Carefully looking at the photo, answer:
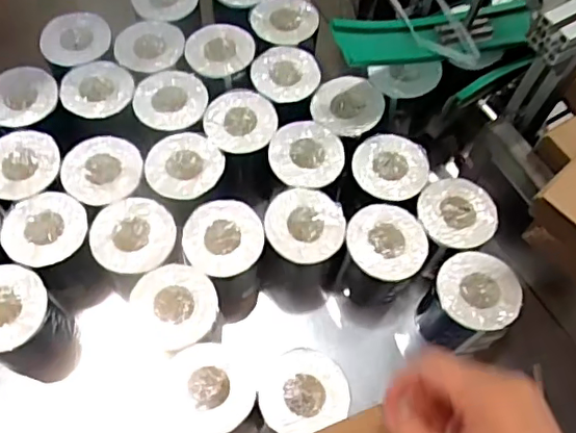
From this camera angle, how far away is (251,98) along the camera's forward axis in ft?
2.519

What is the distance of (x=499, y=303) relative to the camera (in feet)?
2.171

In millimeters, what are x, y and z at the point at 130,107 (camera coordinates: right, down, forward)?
(-197, -136, 753)

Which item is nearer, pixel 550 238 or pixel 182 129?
pixel 550 238

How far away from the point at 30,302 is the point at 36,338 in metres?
0.041

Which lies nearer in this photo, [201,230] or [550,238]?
[550,238]

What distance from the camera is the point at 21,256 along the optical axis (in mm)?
658

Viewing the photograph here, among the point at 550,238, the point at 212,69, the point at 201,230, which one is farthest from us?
the point at 212,69

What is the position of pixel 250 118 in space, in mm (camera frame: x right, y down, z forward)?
(-47, -123, 752)

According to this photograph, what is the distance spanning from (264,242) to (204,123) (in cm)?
17.7

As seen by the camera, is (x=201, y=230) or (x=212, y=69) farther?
(x=212, y=69)

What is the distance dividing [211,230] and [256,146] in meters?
0.125

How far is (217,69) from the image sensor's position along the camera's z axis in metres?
0.774

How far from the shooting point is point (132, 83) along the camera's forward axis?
766mm

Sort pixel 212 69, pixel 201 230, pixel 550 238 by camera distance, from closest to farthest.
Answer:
pixel 550 238 < pixel 201 230 < pixel 212 69

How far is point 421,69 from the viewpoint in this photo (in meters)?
0.764

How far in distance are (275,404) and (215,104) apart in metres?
0.375

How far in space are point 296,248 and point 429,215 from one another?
16.4 centimetres

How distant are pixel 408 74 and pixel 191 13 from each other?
317 mm

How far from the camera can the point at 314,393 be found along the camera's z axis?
2.022 feet

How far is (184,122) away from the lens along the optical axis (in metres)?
0.749

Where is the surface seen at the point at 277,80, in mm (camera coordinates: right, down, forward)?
(-14, -176, 782)

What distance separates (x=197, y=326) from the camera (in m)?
0.644
